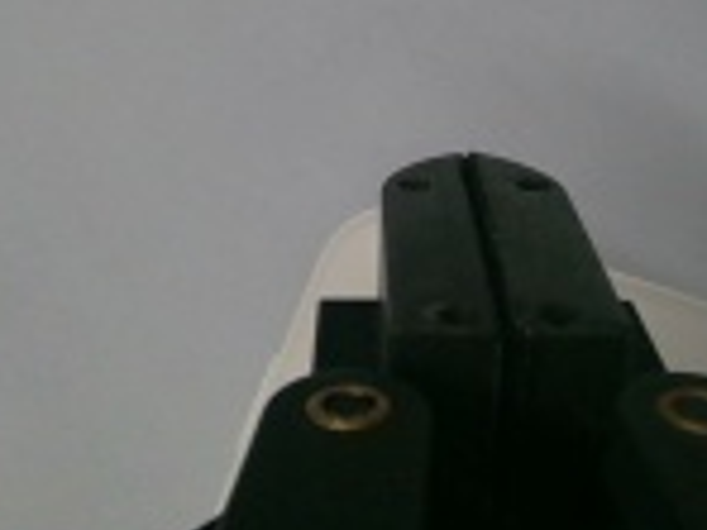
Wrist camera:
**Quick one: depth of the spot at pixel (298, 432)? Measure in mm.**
Roughly 71 millimeters

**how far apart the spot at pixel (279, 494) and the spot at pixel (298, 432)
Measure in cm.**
Roughly 0.7 centimeters

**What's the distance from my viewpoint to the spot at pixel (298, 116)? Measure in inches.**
Roughly 7.6 inches

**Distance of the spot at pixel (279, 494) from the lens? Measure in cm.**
Roughly 6.5 centimeters

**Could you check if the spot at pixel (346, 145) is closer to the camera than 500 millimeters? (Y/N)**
Y

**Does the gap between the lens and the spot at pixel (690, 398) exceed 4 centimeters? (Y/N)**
Y

